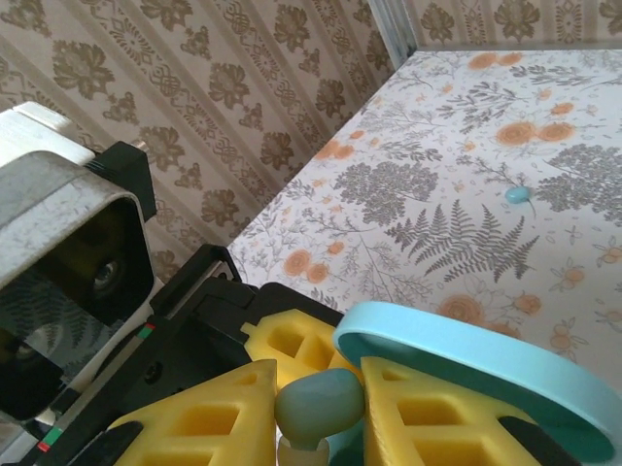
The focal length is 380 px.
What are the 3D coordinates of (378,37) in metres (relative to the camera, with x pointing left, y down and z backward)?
(-0.122, -0.368, -0.709)

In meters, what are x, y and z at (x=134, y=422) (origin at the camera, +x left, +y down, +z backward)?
(0.030, 0.032, -0.063)

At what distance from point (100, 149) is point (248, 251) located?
246 mm

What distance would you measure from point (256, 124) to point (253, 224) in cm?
17.1

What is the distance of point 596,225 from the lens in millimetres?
332

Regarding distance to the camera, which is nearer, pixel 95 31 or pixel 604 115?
pixel 604 115

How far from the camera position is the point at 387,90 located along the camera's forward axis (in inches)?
25.21

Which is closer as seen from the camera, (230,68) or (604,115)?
(604,115)

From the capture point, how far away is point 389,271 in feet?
1.35

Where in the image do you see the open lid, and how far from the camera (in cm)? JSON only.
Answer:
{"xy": [486, 361], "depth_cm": 6.4}

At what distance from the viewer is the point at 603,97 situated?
411 millimetres

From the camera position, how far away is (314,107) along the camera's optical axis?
68.3cm

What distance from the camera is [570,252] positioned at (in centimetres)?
32.8

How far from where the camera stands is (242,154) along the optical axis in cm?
63.7

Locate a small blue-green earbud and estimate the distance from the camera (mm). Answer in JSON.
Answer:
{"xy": [321, 402], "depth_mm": 81}

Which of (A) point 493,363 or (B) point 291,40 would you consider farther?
(B) point 291,40

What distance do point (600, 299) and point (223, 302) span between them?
30.9cm

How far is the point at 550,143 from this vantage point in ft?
1.34

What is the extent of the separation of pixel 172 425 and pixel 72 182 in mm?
48
